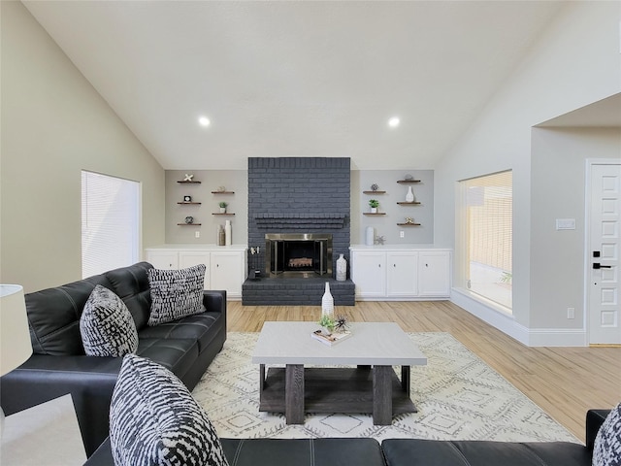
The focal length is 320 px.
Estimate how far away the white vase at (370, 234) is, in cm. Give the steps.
Edge pixels: (370, 226), (369, 245)
Actual size ≈ 34.5 cm
Apparent size = √((370 - 369)² + (245 - 226)²) = 19 px
Depth = focal length · actual size / apparent size = 320 · 34.5 / 19 = 581.1 cm
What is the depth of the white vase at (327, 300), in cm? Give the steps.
Edge pixels: (327, 281), (327, 318)
Actual size ≈ 30.1 cm
Apparent size = 318 - 281 = 37 px
Depth = focal length · actual size / apparent size = 320 · 30.1 / 37 = 260.3 cm
